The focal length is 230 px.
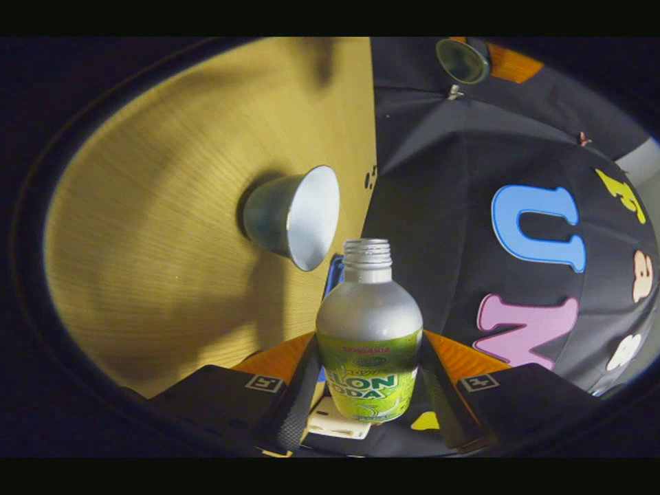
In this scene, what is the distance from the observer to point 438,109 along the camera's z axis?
15.79 inches

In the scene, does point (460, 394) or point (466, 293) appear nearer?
point (460, 394)

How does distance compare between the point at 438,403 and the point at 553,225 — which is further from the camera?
the point at 553,225

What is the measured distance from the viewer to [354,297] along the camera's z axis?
10.9cm

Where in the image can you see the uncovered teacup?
(293, 216)

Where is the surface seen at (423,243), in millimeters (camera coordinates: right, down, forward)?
(264, -13, 586)

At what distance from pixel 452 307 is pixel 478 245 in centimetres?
22.7

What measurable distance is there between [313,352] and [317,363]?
0.040 feet

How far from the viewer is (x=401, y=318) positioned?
3.97 inches

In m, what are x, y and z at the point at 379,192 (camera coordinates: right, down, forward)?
(0.138, -0.184, 0.610)

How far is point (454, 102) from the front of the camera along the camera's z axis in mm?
366

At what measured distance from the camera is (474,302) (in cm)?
52.1

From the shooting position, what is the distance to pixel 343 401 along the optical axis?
0.359 feet

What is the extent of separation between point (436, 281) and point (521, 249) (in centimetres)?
28.3

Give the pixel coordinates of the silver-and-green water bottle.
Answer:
(368,313)

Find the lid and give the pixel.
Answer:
(464,60)

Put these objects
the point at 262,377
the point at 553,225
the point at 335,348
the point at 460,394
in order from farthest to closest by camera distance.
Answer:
the point at 553,225
the point at 335,348
the point at 262,377
the point at 460,394

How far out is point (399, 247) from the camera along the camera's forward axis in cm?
61.6

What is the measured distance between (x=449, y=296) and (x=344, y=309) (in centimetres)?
59.3

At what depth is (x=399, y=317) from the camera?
101mm
